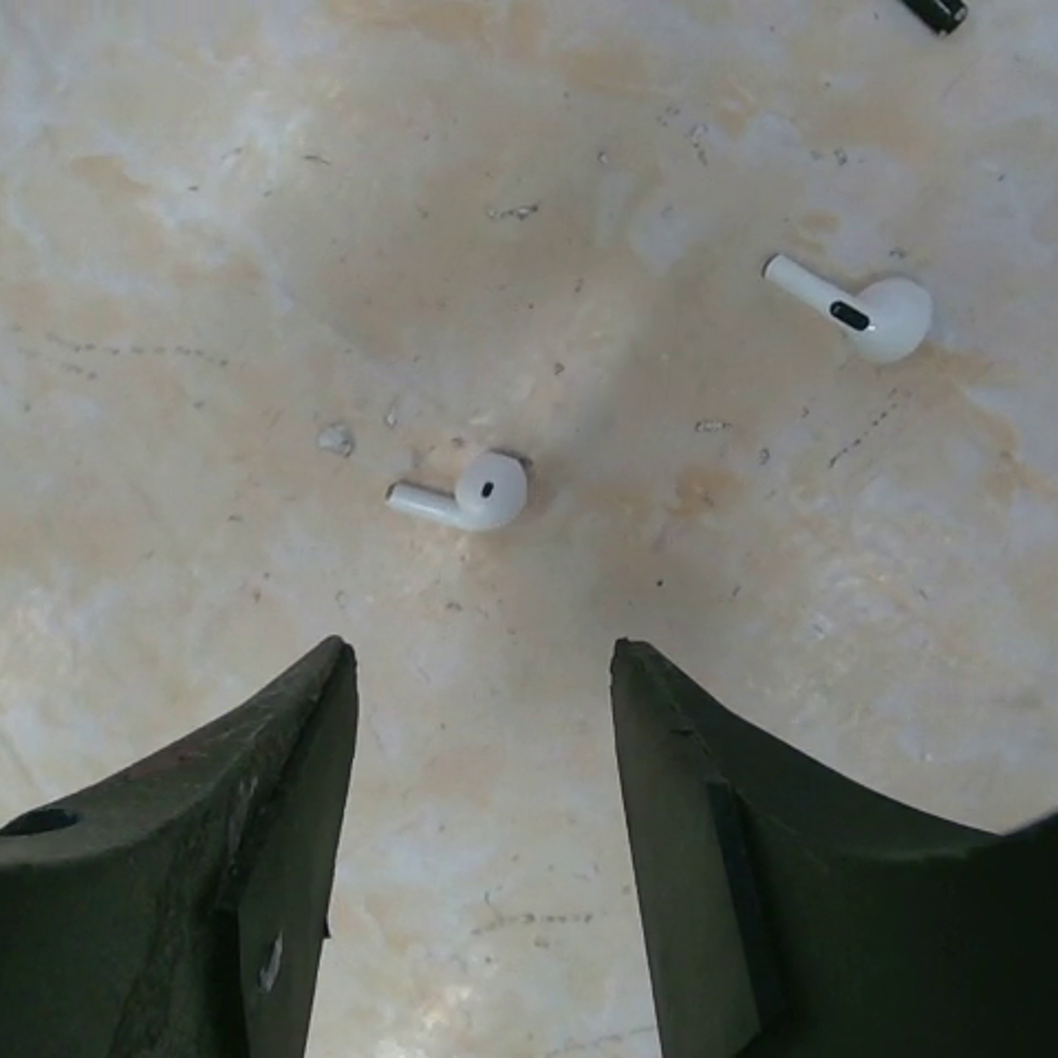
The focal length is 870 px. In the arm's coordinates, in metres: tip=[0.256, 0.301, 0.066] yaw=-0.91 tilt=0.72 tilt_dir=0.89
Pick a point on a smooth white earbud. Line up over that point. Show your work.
Smooth white earbud: at (490, 497)
Spot straight below the gripper: (537, 584)
Error right in the image ≈ -0.009 m
Error up in the image ≈ 0.022 m
Image right, in the arm's axes = (cos(yaw), sin(yaw)) = (cos(-0.91), sin(-0.91)) = (0.614, -0.790)
Image up, in the arm's axes = (-sin(yaw), cos(yaw)) = (0.790, 0.614)
Move = error right * image right + error up * image up = -0.009 * (0.614, -0.790) + 0.022 * (0.790, 0.614) = (0.012, 0.021) m
Goal = tip + move = (0.256, 0.301) + (0.012, 0.021) = (0.268, 0.322) m
Length of the move = sqrt(0.012^2 + 0.021^2) = 0.024 m
Lined up before the move (within 0.02 m)? 0.024 >= 0.02, so no
